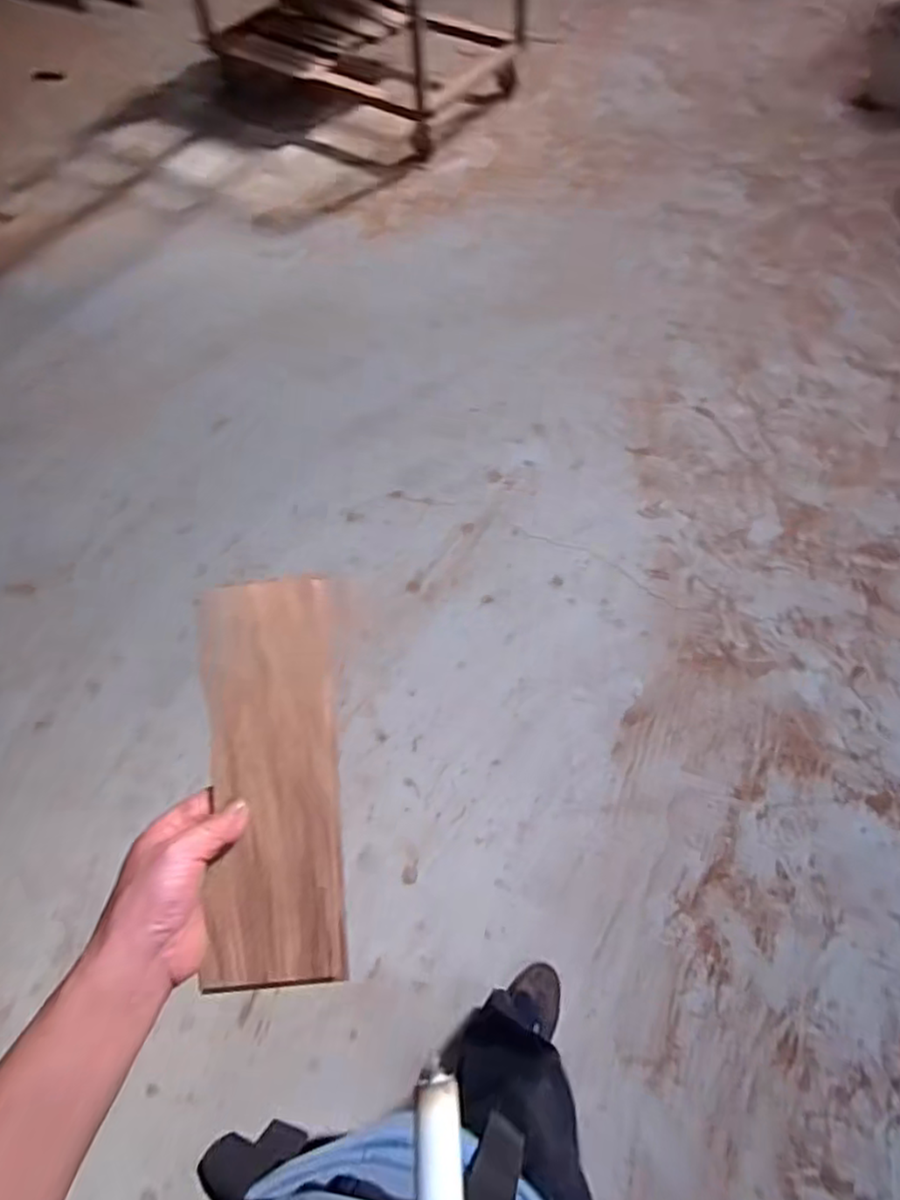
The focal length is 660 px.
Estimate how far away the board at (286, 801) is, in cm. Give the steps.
Endpoints: (275, 578), (275, 987)
Actual size ≈ 29.4 cm
Size in pixels = 987 − 578 = 409 px
Distance from the camera = focal length × actual size / size in pixels = 660 × 29.4 / 409 = 47.4 cm
